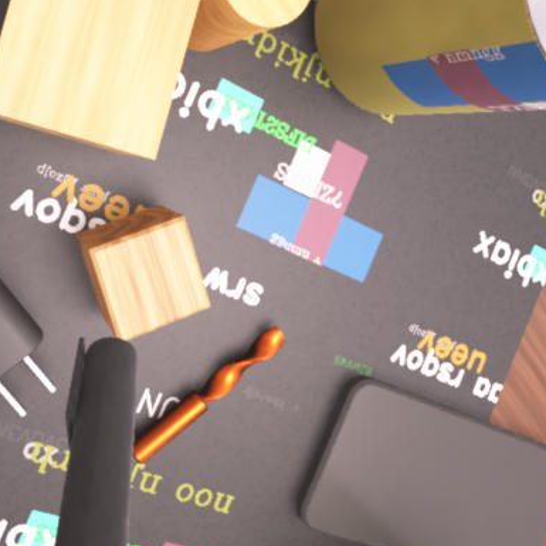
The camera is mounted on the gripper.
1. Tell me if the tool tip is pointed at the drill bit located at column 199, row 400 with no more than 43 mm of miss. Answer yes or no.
No
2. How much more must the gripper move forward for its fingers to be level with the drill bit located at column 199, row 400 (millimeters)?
Moving straight along its axis, the tool tip reaches the level of the drill bit located at column 199, row 400 after 83 mm.
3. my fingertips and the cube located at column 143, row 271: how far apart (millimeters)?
Straight-line range from the fingertips to the cube located at column 143, row 271: 85 mm.
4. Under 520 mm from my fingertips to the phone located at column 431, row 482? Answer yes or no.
Yes
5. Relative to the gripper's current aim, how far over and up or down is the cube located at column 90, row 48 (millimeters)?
The end effector points straight at the cube located at column 90, row 48 after shifting 11 mm right and 42 mm up.
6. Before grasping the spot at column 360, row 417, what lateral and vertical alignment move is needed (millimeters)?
The horizontal and vertical correction to target the spot at column 360, row 417 is 114 mm right and 125 mm down.
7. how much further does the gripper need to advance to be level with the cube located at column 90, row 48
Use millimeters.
The forward distance from the fingertips along the approach axis to the cube located at column 90, row 48 is 81 mm.
